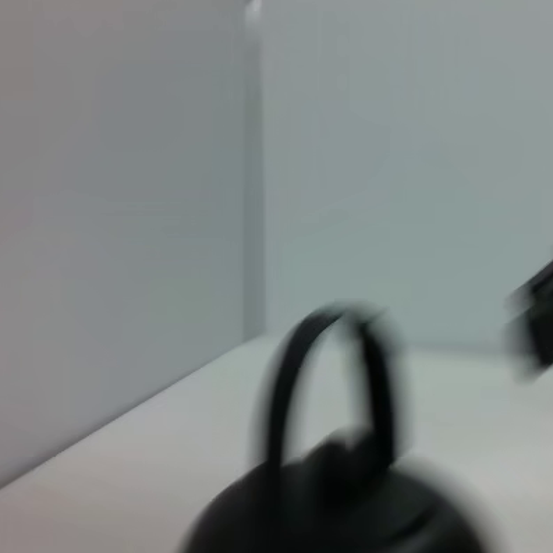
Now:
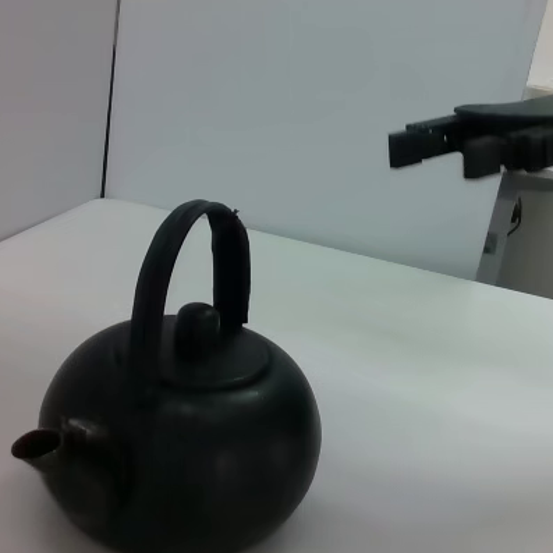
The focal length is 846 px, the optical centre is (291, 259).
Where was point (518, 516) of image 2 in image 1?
out of view
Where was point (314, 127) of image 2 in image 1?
[464, 231]
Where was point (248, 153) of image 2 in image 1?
[397, 270]
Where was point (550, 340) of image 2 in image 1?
out of view
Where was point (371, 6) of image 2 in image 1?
[506, 94]
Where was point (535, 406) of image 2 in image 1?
out of view
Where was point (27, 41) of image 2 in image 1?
[157, 188]
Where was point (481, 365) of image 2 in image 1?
out of view
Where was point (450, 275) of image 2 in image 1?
out of view
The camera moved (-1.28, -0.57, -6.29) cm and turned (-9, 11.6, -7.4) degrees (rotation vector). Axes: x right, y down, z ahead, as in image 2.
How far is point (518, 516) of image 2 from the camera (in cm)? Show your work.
In image 1: out of view, so can't triangulate
Estimated depth ≈ 46.7 cm
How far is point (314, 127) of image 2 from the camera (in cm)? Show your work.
In image 1: (464, 231)
Lens distortion: small
Corrected for the turn = (464, 231) rotated by (9, -11.6, 7.4) degrees = (303, 110)
Parallax in y = 110 - 127 = -17 px
Pixels from centre = 110 - 259 = -149 px
Depth = (focal length · move down - pixels from centre · move ahead) / parallax = (846 · (-0.57) - (-149) · (-6.29)) / (-17) = (-482.22 - 937.21) / (-17) = -1419.43 / (-17) = 83.5 cm
